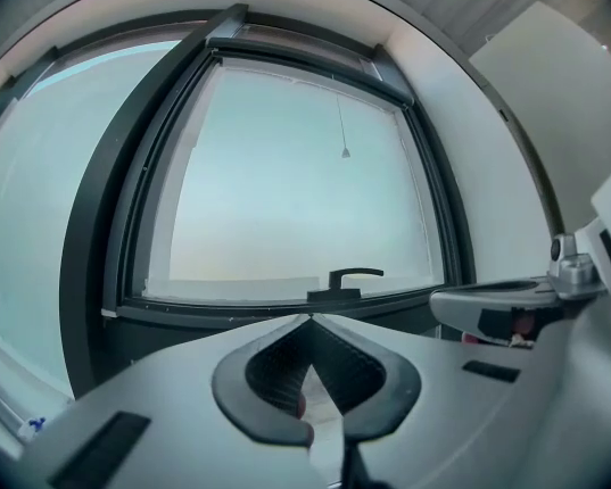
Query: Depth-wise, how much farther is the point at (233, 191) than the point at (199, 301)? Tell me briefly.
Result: About 73mm further away.
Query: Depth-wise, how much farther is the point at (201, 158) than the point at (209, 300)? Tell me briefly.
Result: About 47mm further away.
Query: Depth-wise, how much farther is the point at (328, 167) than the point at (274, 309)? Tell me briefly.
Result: About 162mm further away.
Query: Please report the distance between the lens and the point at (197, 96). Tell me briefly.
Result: Approximately 337mm.
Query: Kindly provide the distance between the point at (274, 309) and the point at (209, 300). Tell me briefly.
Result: Around 129mm.
